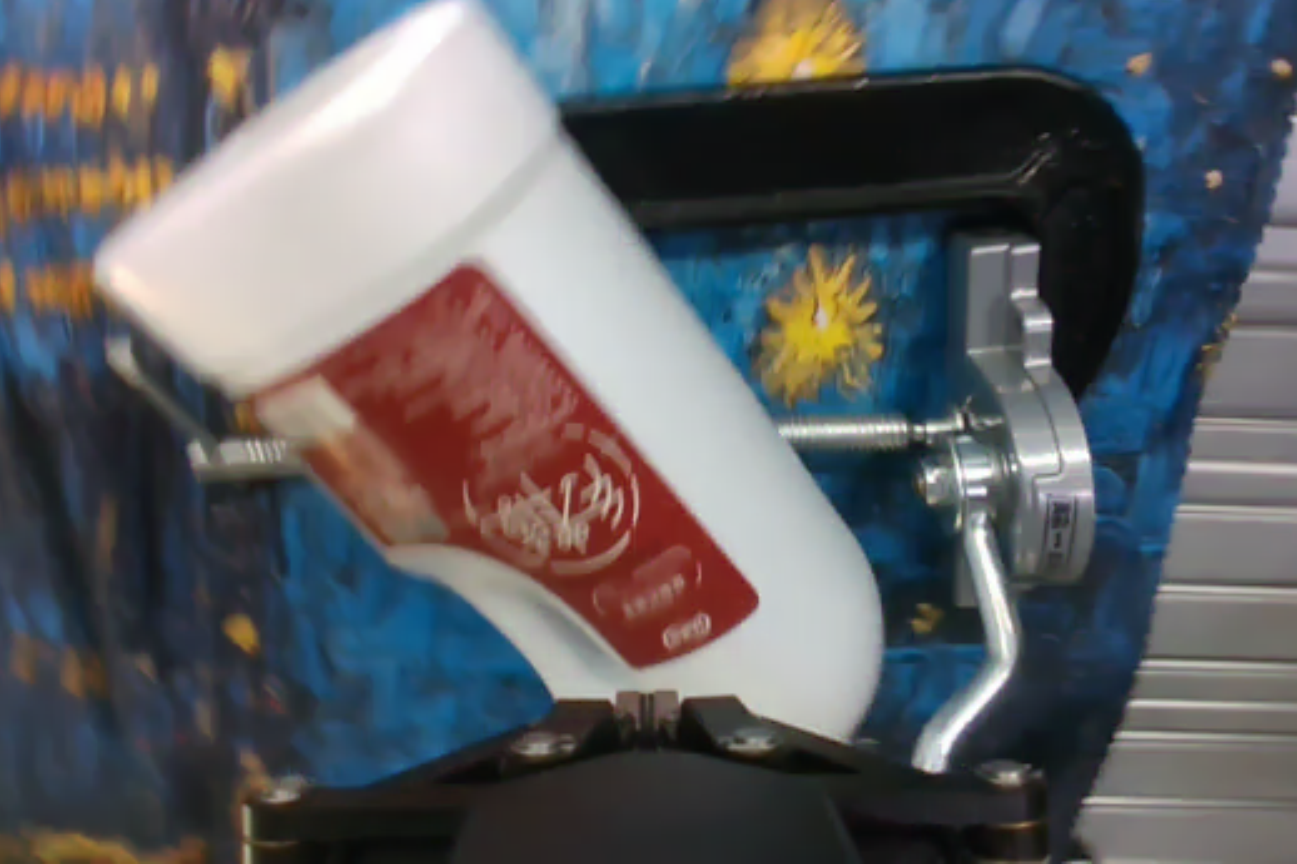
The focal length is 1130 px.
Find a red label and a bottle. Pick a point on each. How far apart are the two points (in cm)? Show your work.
Red label: pixel (469, 452), depth ≈ 28.9 cm
Bottle: pixel (391, 271), depth ≈ 26.5 cm
Offset in the image plane ≈ 4.5 cm
Depth offset = 28.9 - 26.5 = 2.4 cm
Total distance = √(offset in the image plane² + depth offset²) = √(4.5² + 2.4²) = 5.1 cm
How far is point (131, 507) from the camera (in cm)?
41.8
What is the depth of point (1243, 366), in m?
0.423
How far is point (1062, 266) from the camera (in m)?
0.381
